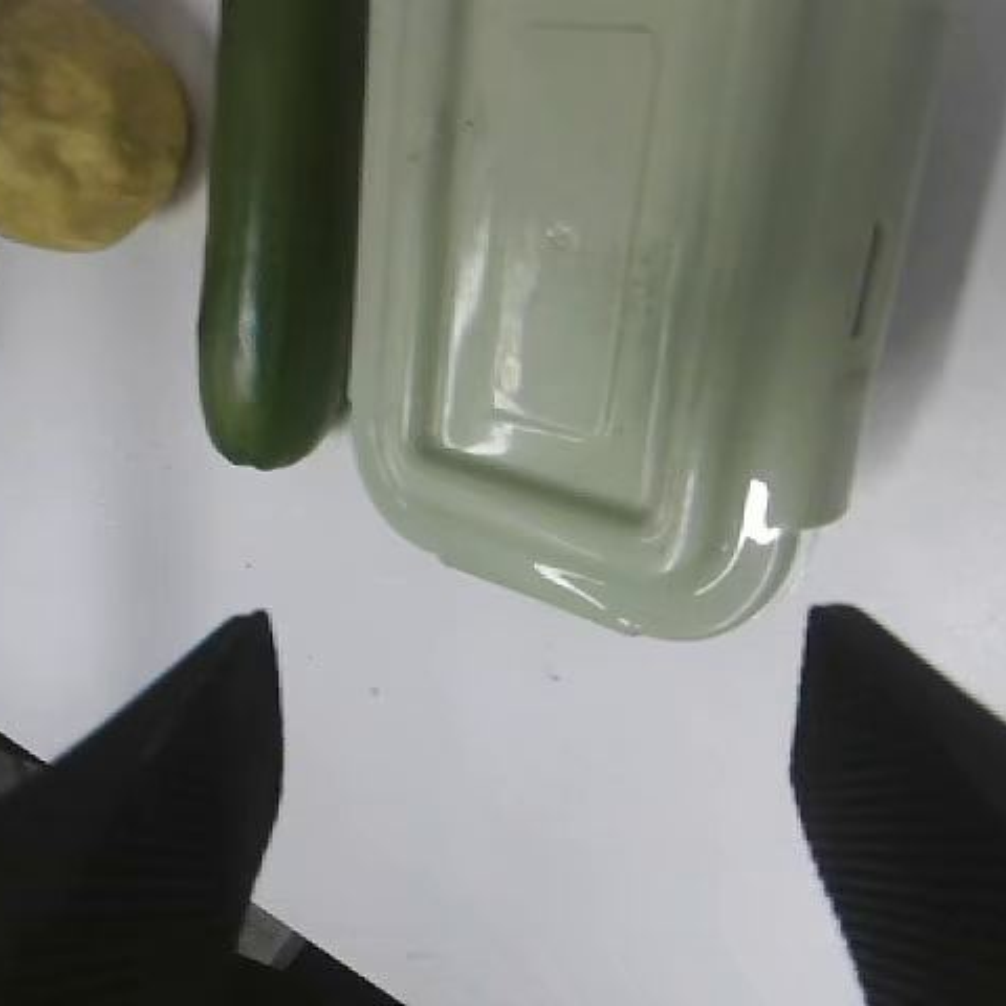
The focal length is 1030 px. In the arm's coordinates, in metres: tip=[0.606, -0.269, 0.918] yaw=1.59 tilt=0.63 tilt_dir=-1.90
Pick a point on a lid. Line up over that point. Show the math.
Lid: at (636, 204)
Where the gripper would land: (748, 540)
Error right in the picture ≈ -0.022 m
Error up in the picture ≈ 0.055 m
Picture right, in the arm's axes = (cos(yaw), sin(yaw)) = (cos(1.59), sin(1.59)) = (-0.019, 1.000)
Picture up, in the arm's axes = (-sin(yaw), cos(yaw)) = (-1.000, -0.019)
Move = error right × picture right + error up × picture up = -0.022 × (-0.019, 1.000) + 0.055 × (-1.000, -0.019) = (-0.055, -0.023) m
Target = tip + move = (0.606, -0.269) + (-0.055, -0.023) = (0.551, -0.292) m
Length of the move = √((-0.055)² + (-0.023)²) = 0.060 m
Lined up already (within 0.02 m)? 0.060 ≥ 0.02, so no
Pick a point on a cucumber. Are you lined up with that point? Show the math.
Cucumber: at (281, 246)
Where the gripper would land: (748, 540)
Error right in the picture ≈ -0.132 m
Error up in the picture ≈ 0.047 m
Picture right, in the arm's axes = (cos(yaw), sin(yaw)) = (cos(1.59), sin(1.59)) = (-0.019, 1.000)
Picture up, in the arm's axes = (-sin(yaw), cos(yaw)) = (-1.000, -0.019)
Move = error right × picture right + error up × picture up = -0.132 × (-0.019, 1.000) + 0.047 × (-1.000, -0.019) = (-0.044, -0.133) m
Target = tip + move = (0.606, -0.269) + (-0.044, -0.133) = (0.562, -0.402) m
Length of the move = √((-0.044)² + (-0.133)²) = 0.140 m
Lined up (within 0.02 m)? 0.140 ≥ 0.02, so no
